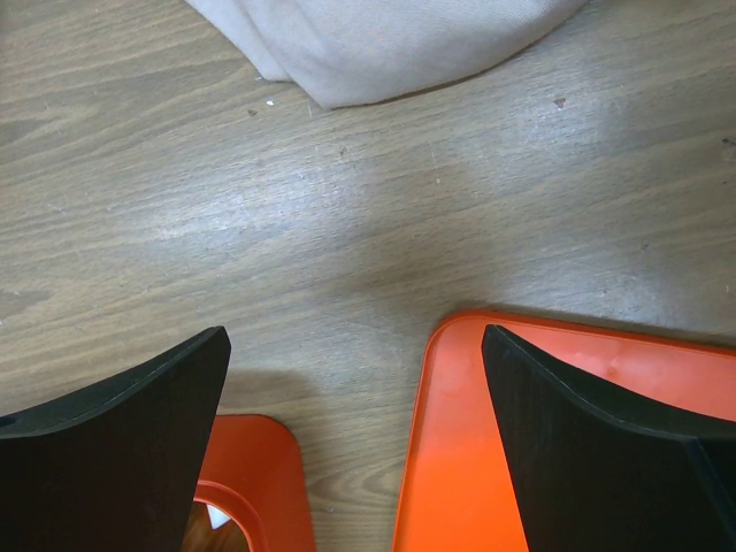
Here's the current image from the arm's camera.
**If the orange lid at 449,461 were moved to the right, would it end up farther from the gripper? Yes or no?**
Yes

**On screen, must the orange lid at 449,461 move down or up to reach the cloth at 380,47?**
Up

